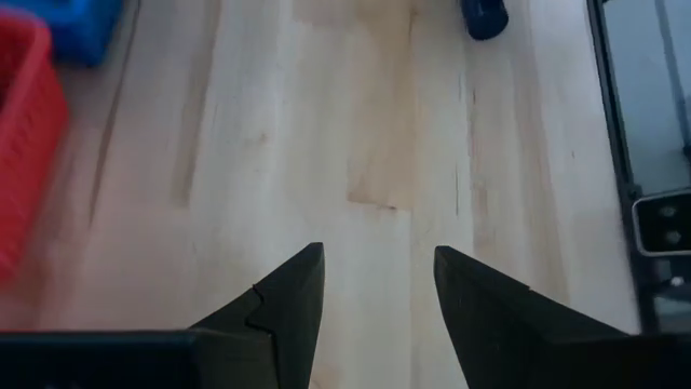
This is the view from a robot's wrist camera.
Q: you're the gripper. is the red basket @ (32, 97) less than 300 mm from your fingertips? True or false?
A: true
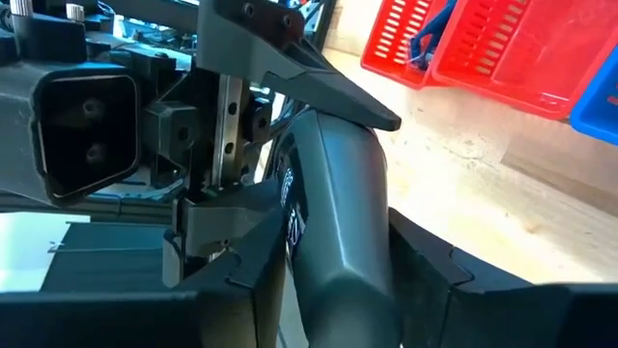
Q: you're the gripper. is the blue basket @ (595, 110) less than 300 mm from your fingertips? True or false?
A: true
